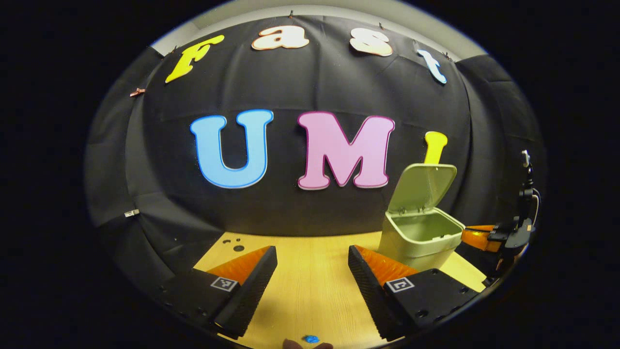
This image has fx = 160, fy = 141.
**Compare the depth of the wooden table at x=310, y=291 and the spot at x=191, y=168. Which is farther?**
spot at x=191, y=168

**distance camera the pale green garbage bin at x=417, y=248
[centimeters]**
22.7

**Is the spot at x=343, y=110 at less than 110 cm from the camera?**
Yes.

